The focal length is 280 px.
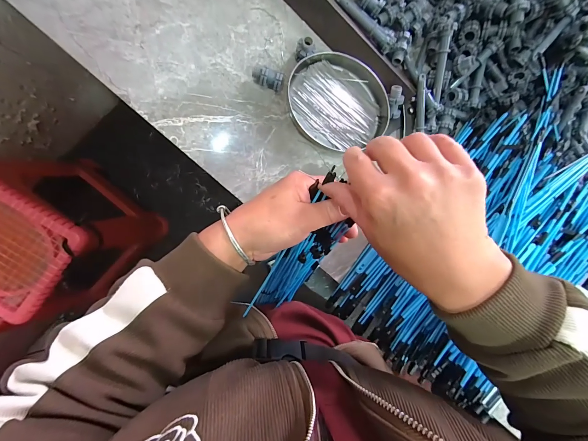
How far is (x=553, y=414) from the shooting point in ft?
0.65

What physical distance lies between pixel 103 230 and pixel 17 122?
14.44 inches

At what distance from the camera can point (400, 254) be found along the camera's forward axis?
0.599 feet

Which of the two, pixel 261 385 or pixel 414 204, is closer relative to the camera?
pixel 414 204

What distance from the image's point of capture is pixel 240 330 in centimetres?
30.9

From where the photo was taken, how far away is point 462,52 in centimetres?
37.5

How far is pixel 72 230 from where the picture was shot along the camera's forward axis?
0.61m

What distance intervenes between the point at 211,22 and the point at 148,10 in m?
0.07

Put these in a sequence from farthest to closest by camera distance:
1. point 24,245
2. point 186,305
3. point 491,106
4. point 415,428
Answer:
point 24,245 → point 491,106 → point 186,305 → point 415,428

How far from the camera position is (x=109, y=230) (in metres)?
0.90

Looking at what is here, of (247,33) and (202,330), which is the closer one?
(202,330)

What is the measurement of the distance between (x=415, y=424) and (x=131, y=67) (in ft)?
1.42

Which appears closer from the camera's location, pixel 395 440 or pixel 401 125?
pixel 395 440

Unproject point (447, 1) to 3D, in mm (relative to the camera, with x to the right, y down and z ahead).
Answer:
(206, -294, 375)

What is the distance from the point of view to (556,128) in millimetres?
391

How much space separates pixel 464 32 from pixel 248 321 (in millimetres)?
459

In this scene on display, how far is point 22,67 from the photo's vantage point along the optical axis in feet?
2.22

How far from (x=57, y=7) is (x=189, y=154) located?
0.727ft

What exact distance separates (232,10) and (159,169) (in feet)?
3.03

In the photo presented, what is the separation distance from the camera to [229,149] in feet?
1.19

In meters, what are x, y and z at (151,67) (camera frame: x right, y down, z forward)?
(-0.174, -0.189, 0.342)

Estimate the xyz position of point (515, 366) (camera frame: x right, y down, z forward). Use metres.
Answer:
(0.138, 0.091, 0.178)

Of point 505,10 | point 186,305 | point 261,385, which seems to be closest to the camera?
point 261,385
